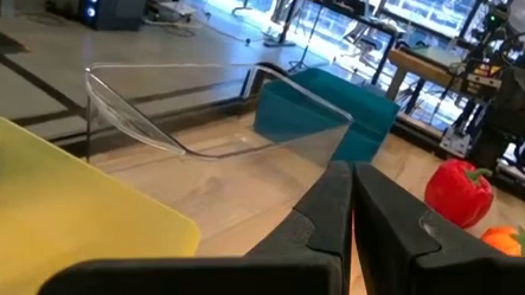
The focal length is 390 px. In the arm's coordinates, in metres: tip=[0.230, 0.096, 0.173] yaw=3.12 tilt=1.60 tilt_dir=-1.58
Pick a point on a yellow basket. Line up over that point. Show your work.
Yellow basket: pixel (33, 215)
Going straight down, the gripper lands: below the image
Offset right in the image ≈ -0.161 m
Offset up in the image ≈ 0.133 m
Image right, in the arm's axes = (cos(yaw), sin(yaw)) = (cos(3.12), sin(3.12)) = (-1.000, 0.022)
Image up, in the arm's axes = (-sin(yaw), cos(yaw)) = (-0.022, -1.000)
Move = offset right * image right + offset up * image up = -0.161 * (-1.000, 0.022) + 0.133 * (-0.022, -1.000) = (0.158, -0.137) m
New position = tip + move = (0.230, 0.096) + (0.158, -0.137) = (0.388, -0.041) m
Length of the move = sqrt(0.158^2 + (-0.137)^2) = 0.209 m
Lined up before the move (within 0.02 m)? 0.209 >= 0.02, so no
